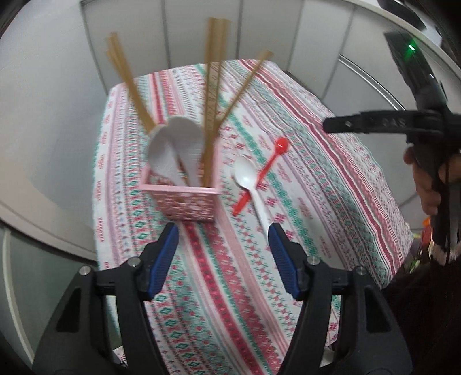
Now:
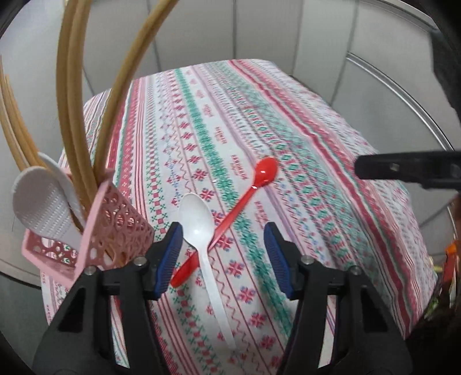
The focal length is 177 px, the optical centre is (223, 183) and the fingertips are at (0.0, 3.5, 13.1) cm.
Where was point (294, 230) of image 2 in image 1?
[302, 181]
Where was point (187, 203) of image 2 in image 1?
[237, 162]
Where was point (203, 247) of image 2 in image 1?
[252, 187]
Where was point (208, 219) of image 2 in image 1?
[252, 171]
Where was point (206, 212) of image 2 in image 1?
[251, 167]
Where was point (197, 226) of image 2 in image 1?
[246, 175]
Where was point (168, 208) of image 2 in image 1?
[222, 166]
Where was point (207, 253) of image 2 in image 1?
[254, 190]
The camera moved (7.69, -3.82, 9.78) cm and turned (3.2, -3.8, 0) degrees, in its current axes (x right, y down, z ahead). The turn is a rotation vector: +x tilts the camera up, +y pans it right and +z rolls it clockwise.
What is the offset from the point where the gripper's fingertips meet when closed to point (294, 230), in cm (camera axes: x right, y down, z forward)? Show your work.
Match in image 1: (302, 181)
Lens distortion: too large to triangulate
Depth by eye ≈ 17.2 cm
Right of the camera ≈ 7.4 cm
Down from the camera ≈ 4.9 cm
Offset = (right, down, depth) - fingertips = (7.4, 4.9, 17.2) - (0.0, 3.5, 13.1) = (7.4, 1.4, 4.1) cm
Is that point where the fingertips would close? no
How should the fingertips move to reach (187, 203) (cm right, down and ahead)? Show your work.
Match in image 1: (237, 162)
Lens distortion: small
Corrected for the turn = (237, 162) rotated by (-3.2, 3.8, 0) degrees = (249, 172)
Parallax in x = 249 - 187 = 62 px
Pixels from centre = 249 - 223 = 26 px
Depth = (focal length · move right - pixels from centre · move ahead) / parallax = (177 · 7.69 - 26 · 9.78) / 62 = (1361.13 - 254.28) / 62 = 1106.85 / 62 = 17.9 cm
Right of the camera = (x - centre x) · depth / focal length = (187 - 223) · 17.9 / 177 = -3.6 cm
Down from the camera = (y - centre y) · depth / focal length = (203 - 183) · 17.9 / 177 = 2.0 cm
Offset = (right, down, depth) - fingertips = (-3.6, 2.0, 17.9) - (0.0, 3.5, 13.1) = (-3.6, -1.5, 4.8) cm
Is that point where the fingertips would close? no
